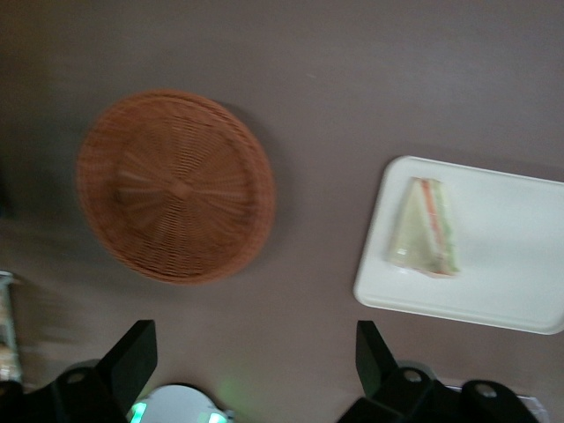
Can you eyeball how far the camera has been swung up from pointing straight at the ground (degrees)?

18°

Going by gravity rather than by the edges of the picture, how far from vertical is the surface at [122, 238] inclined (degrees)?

38°

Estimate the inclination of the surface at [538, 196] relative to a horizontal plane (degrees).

2°

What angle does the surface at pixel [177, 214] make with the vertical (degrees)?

88°

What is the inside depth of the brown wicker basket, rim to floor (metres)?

0.047 m

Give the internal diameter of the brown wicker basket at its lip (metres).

0.269 m

